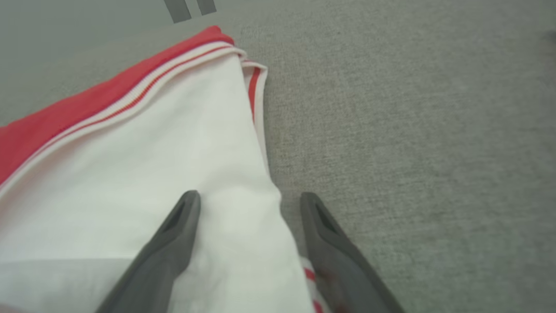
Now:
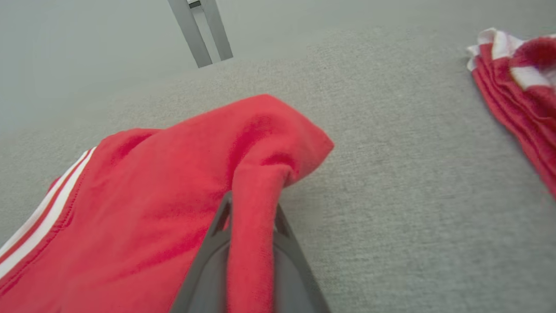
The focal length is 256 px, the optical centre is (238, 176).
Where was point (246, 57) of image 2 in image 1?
[227, 13]
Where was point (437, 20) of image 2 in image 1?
out of view
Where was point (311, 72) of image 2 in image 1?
[319, 38]
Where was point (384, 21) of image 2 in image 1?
out of view
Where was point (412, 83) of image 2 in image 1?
[478, 68]
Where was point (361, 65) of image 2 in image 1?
[394, 32]
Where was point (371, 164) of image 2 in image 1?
[423, 218]
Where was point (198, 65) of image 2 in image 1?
[176, 22]
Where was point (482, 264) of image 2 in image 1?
out of view
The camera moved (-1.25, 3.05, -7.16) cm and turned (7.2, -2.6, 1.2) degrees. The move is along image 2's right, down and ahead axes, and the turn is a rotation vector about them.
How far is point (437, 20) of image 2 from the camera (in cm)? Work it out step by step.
Same point in image 1: out of view, so can't triangulate
Depth ≈ 24.9 cm
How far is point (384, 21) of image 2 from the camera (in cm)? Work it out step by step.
Same point in image 1: out of view, so can't triangulate
Depth ≈ 27.8 cm
